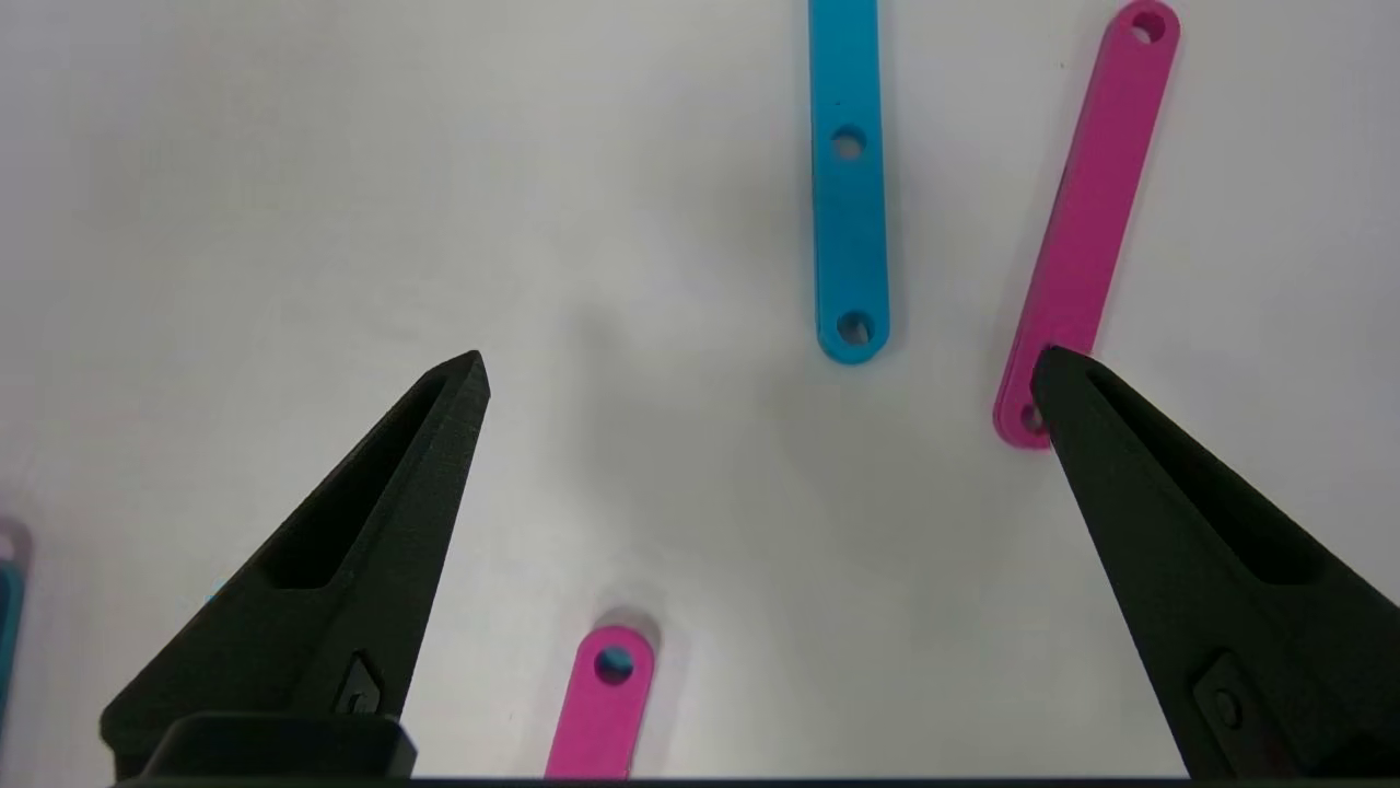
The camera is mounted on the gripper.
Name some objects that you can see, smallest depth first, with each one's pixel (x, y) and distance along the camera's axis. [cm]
pink plastic strip: [597, 730]; 17.2 cm
pink plastic strip: [1064, 304]; 18.4 cm
blue plastic strip: [852, 289]; 18.5 cm

